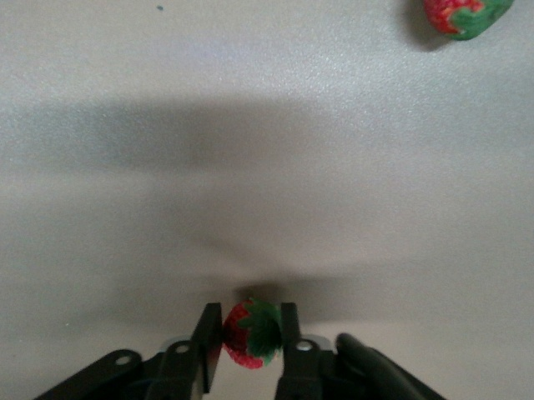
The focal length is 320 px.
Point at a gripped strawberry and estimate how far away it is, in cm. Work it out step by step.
Location: (250, 332)
Edges: (249, 298), (255, 368)
Span in pixels = √((255 - 249)² + (368 - 298)²) = 70 px
Physical span ≈ 3.2 cm
Distance from the camera = focal length · physical span / span in pixels = 320 · 3.2 / 70 = 14.6 cm
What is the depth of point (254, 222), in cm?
15.7
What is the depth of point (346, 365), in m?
0.107
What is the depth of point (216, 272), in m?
0.165
